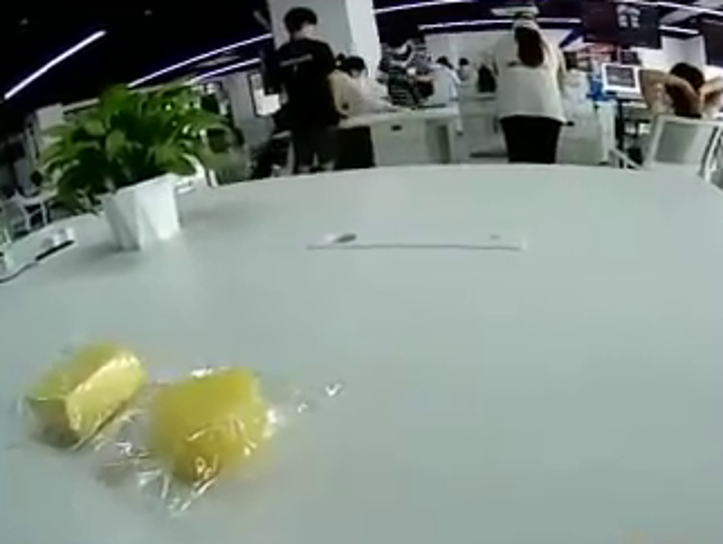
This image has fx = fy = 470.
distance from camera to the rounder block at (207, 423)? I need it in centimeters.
Its depth is about 26.0 cm.
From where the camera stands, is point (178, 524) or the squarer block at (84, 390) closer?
Point (178, 524), it seems.
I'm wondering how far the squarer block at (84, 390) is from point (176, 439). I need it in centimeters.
~12.8 cm
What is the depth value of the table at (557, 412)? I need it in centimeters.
Roughly 28.0 cm.
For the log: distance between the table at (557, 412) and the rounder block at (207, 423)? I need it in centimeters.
I get 22.2 cm.
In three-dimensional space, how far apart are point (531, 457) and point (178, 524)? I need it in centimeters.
Close to 21.1 cm.
